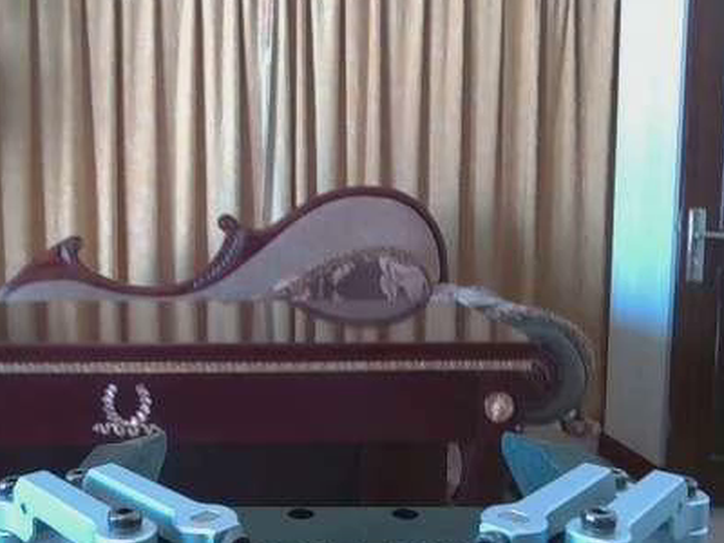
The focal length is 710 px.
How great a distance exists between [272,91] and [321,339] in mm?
2226

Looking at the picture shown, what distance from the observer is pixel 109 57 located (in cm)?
295.3

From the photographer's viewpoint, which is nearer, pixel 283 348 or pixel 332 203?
pixel 283 348

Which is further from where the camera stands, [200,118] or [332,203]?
[200,118]

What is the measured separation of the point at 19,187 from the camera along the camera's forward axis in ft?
9.69

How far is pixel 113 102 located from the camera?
296.8 centimetres

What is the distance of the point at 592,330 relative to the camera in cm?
332.0

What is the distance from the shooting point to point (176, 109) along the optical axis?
3009 millimetres

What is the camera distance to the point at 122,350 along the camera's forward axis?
3.192 feet

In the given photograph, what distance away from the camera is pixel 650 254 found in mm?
2643

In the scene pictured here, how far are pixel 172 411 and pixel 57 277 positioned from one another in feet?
5.57

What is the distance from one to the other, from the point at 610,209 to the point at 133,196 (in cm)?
212.8

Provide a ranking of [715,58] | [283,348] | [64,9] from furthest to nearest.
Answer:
[64,9] → [715,58] → [283,348]

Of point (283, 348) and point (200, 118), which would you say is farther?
point (200, 118)

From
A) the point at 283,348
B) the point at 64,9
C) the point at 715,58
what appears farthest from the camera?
the point at 64,9

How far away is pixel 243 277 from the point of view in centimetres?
255.9

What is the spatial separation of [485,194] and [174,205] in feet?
4.57

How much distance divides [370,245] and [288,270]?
1.000 ft

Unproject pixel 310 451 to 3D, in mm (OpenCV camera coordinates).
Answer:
(-110, 377, 1473)

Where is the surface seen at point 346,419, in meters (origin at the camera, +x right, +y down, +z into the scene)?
(-0.024, 0.215, 1.029)

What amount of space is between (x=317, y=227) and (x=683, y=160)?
1.24 m

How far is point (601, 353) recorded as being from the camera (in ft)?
10.04

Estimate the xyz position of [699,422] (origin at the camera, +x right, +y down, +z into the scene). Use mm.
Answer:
(1115, 504, 2434)
